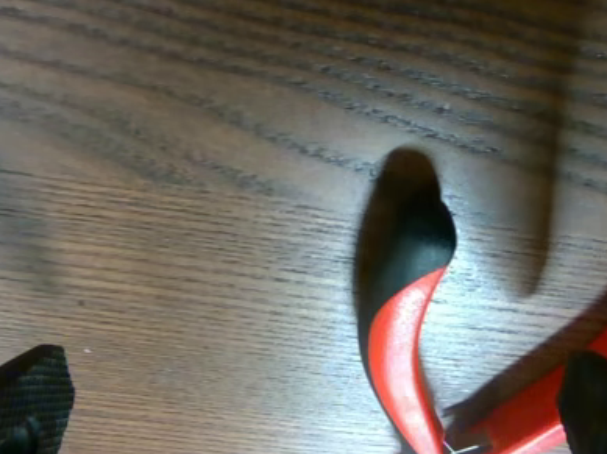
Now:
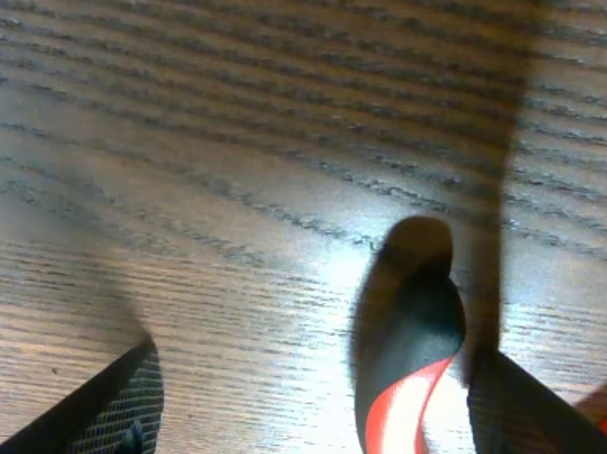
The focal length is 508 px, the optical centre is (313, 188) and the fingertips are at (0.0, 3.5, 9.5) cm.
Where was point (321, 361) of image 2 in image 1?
[326, 289]
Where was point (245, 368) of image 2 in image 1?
[257, 298]
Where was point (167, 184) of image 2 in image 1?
[187, 116]
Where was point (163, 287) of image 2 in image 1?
[181, 217]
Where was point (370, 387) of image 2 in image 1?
[371, 306]
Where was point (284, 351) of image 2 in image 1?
[292, 280]
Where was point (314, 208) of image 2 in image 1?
[319, 136]
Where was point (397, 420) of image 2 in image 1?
[396, 332]
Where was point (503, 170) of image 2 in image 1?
[486, 98]
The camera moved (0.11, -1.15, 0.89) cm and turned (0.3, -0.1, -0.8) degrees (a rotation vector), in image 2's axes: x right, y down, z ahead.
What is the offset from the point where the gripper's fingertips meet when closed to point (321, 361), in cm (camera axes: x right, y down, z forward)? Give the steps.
Match in image 1: (326, 289)
Lens distortion: small
With the camera's turn undone = (326, 289) rotated by (-0.3, 0.1, 0.8) degrees = (325, 292)
Disparity in y = 292 - 361 = -69 px
Pixels from centre = 292 - 188 = 104 px
Depth = (focal length × move down - pixels from centre × move ahead) / disparity = (508 × (-1.15) - 104 × 0.89) / (-69) = (-584.2 - 92.56) / (-69) = -676.76 / (-69) = 9.8 cm
Right of the camera = (x - centre x) × depth / focal length = (321 - 313) × 9.8 / 508 = 0.2 cm
Down from the camera = (y - centre y) × depth / focal length = (361 - 188) × 9.8 / 508 = 3.3 cm
From the fingertips = (right, down, depth) - fingertips = (0.2, 3.3, 9.8) - (0.0, 3.5, 9.5) = (0.2, -0.2, 0.3) cm
Between the fingers? yes
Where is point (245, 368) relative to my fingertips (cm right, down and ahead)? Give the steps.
Match in image 1: (257, 298)
Lens distortion: small
With the camera's turn undone = (257, 298) rotated by (-0.3, 0.1, 0.8) degrees = (256, 300)
Disparity in y = 300 - 368 = -68 px
Pixels from centre = 300 - 188 = 112 px
Depth = (focal length × move down - pixels from centre × move ahead) / disparity = (508 × (-1.15) - 112 × 0.89) / (-68) = (-584.2 - 99.68) / (-68) = -683.88 / (-68) = 10.1 cm
Right of the camera = (x - centre x) × depth / focal length = (245 - 313) × 10.1 / 508 = -1.4 cm
Down from the camera = (y - centre y) × depth / focal length = (368 - 188) × 10.1 / 508 = 3.6 cm
From the fingertips = (right, down, depth) - fingertips = (-1.4, 3.6, 10.1) - (0.0, 3.5, 9.5) = (-1.4, 0.1, 0.6) cm
Between the fingers? maybe
